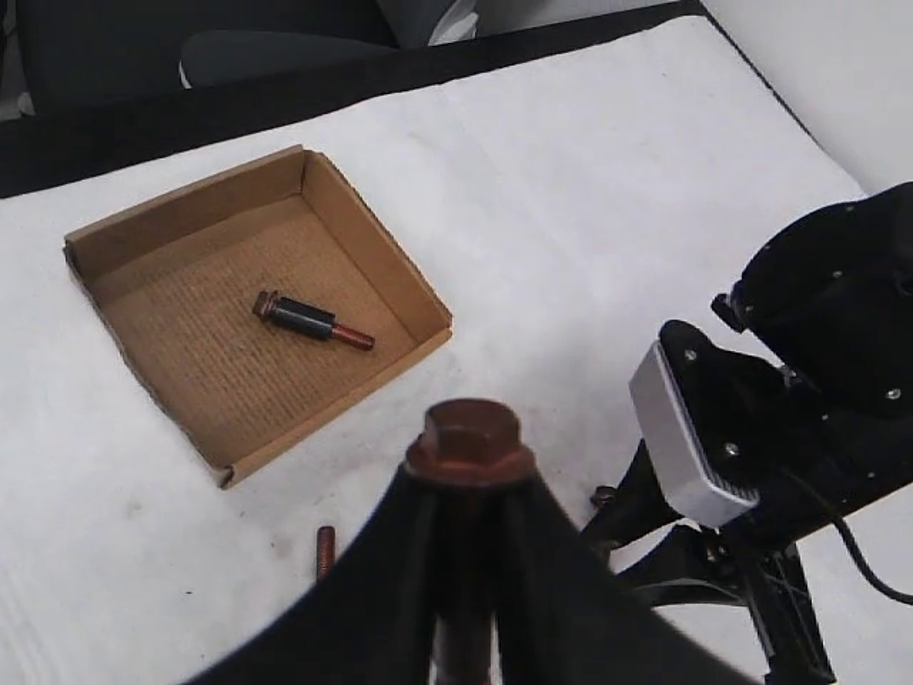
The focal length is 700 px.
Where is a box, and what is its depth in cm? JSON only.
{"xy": [187, 200], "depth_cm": 40.5}
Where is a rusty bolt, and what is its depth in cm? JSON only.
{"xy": [471, 447], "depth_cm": 10.1}
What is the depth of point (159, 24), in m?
0.858
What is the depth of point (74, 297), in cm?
39.1
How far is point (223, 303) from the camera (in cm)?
42.0
